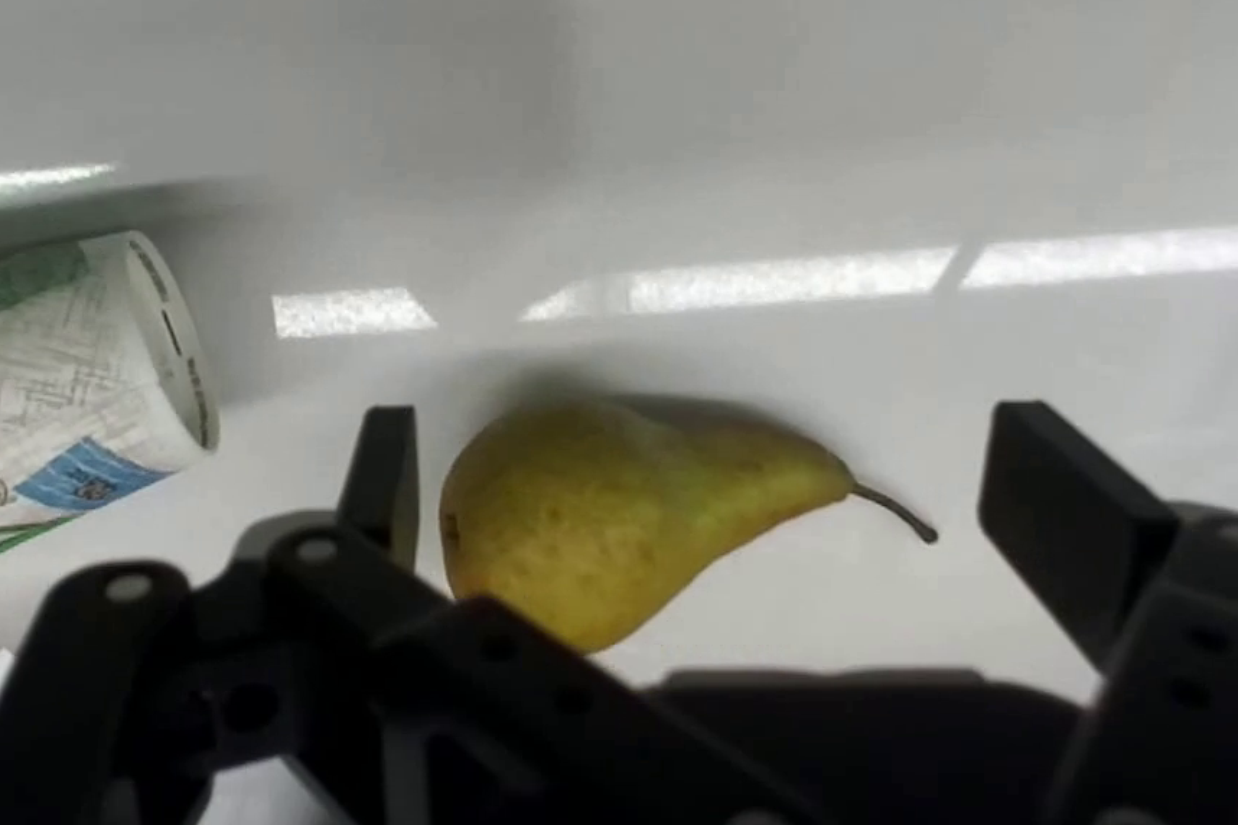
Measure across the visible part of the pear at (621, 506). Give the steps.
Real size ≈ 10.9 cm
Opposite edges: (445, 564), (819, 443)
Size in the image = √((819 − 445)² + (564 − 443)²) = 393 px
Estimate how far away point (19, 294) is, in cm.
24.5
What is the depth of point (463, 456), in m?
0.277
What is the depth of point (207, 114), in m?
0.285
